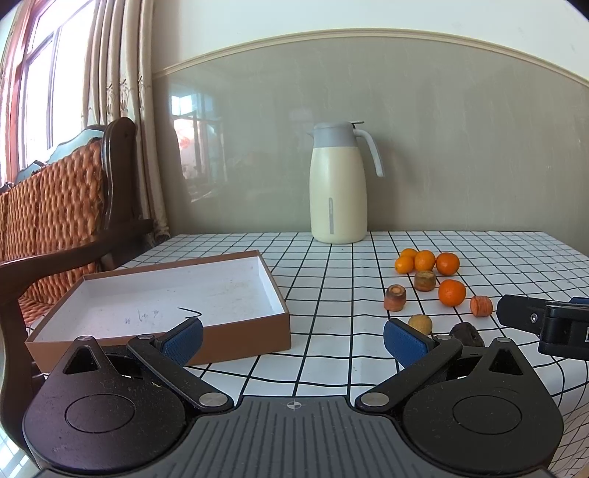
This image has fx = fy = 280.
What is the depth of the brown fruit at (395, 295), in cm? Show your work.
Physical span ≈ 3.5 cm
Edges: (392, 311), (398, 284)
Apparent span = sqrt((398 - 392)^2 + (311 - 284)^2) = 28 px
Depth = focal length * physical span / apparent span = 280 * 3.5 / 28 = 35.0 cm
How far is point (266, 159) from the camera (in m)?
0.717
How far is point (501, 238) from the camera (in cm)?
55.8
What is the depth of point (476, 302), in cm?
28.5
